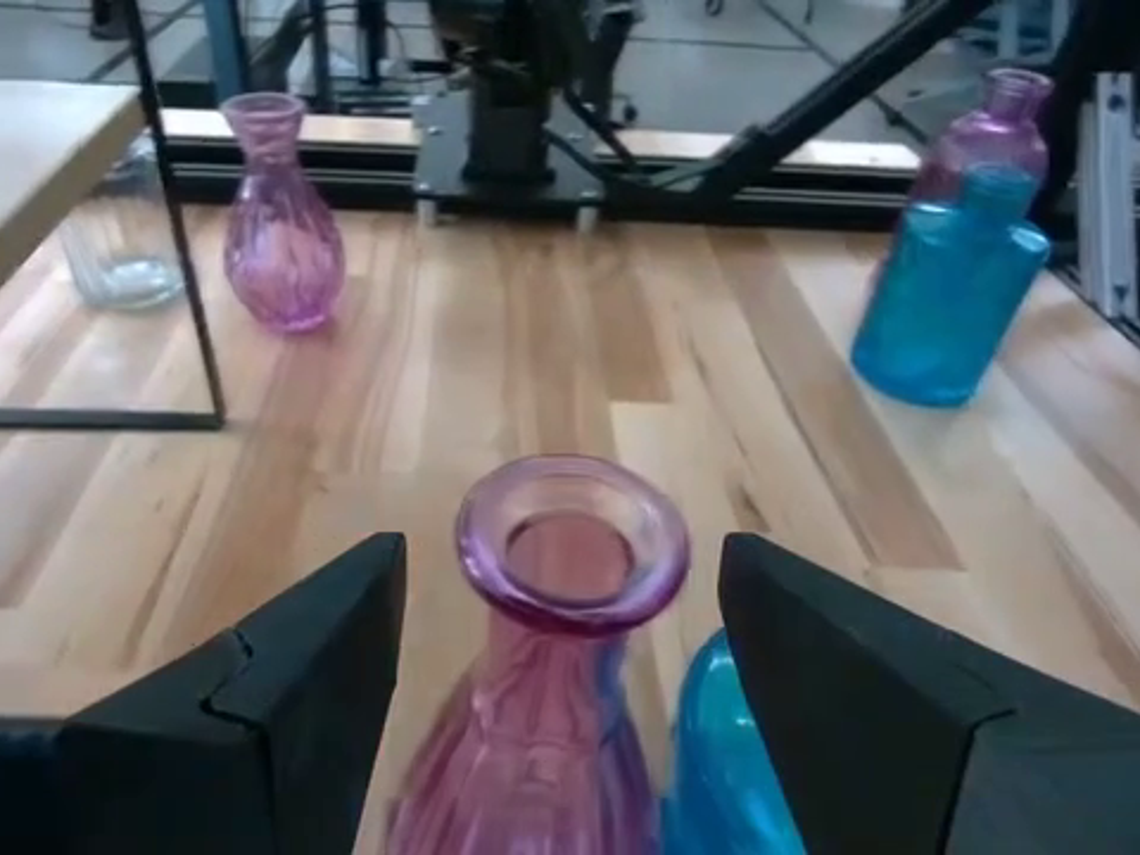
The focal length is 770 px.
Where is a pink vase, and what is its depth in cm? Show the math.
Pixel: (286, 252)
Edge pixels: (281, 93), (285, 330)
Size in pixels = √((285 − 281)² + (330 − 93)²) = 237 px
Physical size ≈ 11.4 cm
Depth = focal length × physical size ÷ size in pixels = 770 × 11.4 ÷ 237 = 37.0 cm
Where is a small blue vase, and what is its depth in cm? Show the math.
Pixel: (970, 250)
Edge pixels: (896, 396), (1010, 166)
Size in pixels = √((1010 − 896)² + (396 − 166)²) = 257 px
Physical size ≈ 11.6 cm
Depth = focal length × physical size ÷ size in pixels = 770 × 11.6 ÷ 257 = 34.8 cm
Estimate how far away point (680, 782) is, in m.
0.168
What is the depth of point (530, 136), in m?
0.496
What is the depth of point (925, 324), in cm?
37.2
